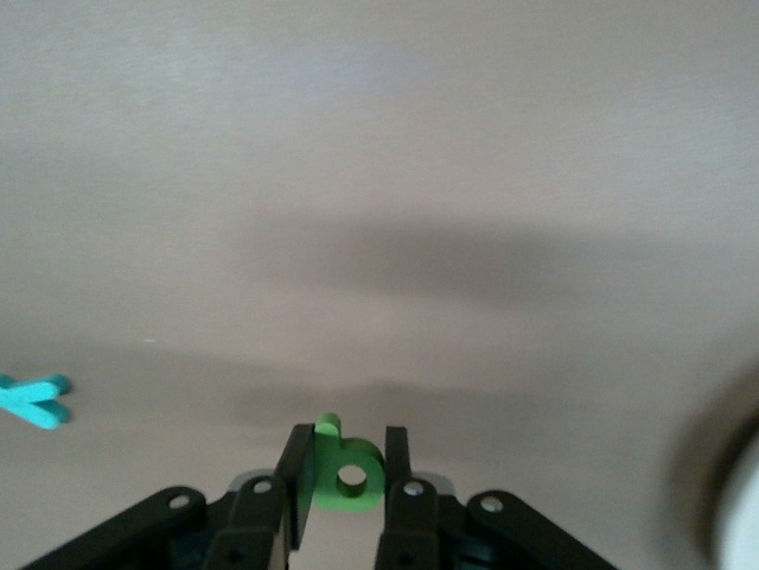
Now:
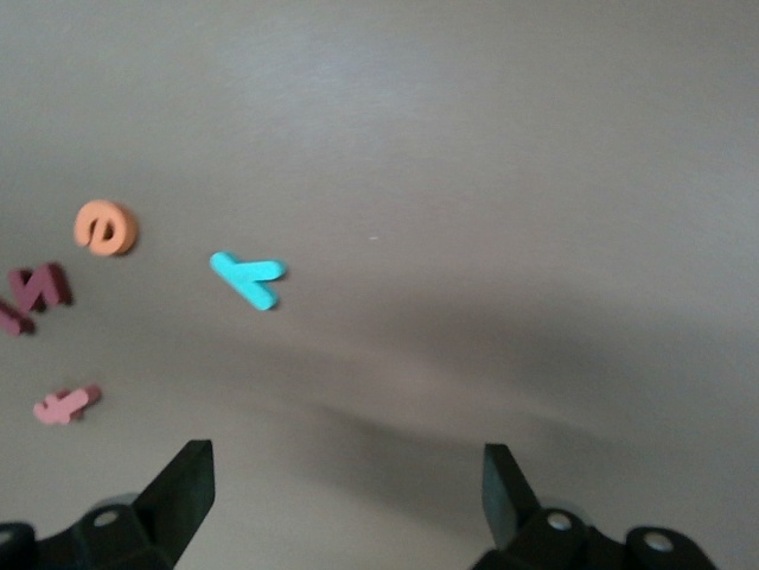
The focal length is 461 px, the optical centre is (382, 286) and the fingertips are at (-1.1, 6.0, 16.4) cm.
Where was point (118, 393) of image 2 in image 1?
out of view
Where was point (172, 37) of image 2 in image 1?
out of view
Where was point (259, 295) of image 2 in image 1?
[41, 416]
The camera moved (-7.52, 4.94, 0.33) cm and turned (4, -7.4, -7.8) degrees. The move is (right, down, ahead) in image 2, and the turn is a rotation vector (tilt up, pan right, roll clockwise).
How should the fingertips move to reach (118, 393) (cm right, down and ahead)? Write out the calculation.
In image 1: out of view, so can't triangulate
Estimated depth: about 23.9 cm
Right of the camera: about -13.9 cm
Down from the camera: about 5.6 cm
From the fingertips = (right, down, depth) - fingertips = (-13.9, 5.6, 23.9) - (-1.1, 6.0, 16.4) = (-12.8, -0.4, 7.5) cm
Would the fingertips close on that exact spot? no
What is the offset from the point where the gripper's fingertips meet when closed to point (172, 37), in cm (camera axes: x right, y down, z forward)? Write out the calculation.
In image 1: out of view, so can't triangulate
Estimated depth: about 20.4 cm
Right of the camera: about -9.4 cm
Down from the camera: about -11.2 cm
From the fingertips = (right, down, depth) - fingertips = (-9.4, -11.2, 20.4) - (-1.1, 6.0, 16.4) = (-8.3, -17.2, 4.0) cm
Would the fingertips close on that exact spot? no
